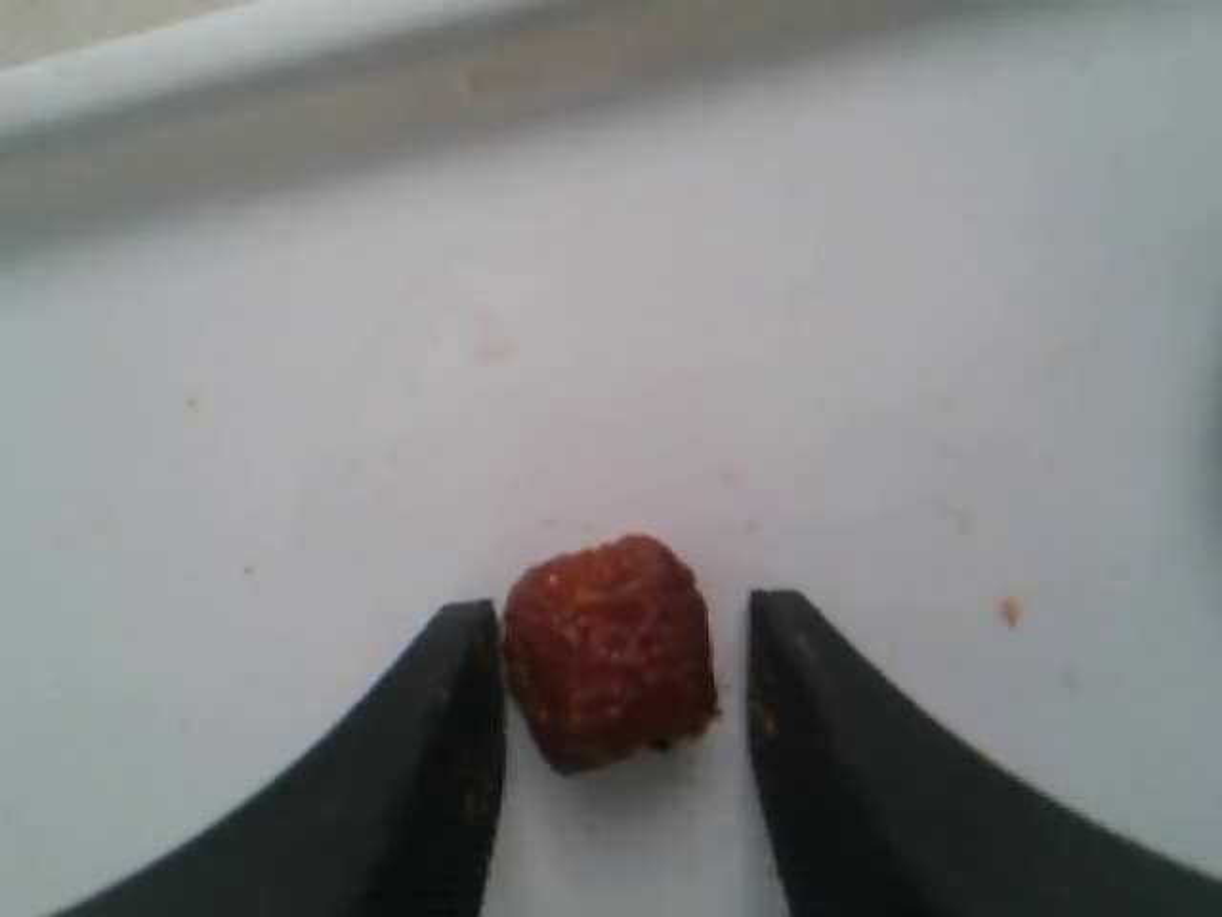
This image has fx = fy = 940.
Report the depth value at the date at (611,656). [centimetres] 9.6cm
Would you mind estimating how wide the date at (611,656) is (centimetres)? 2.3cm
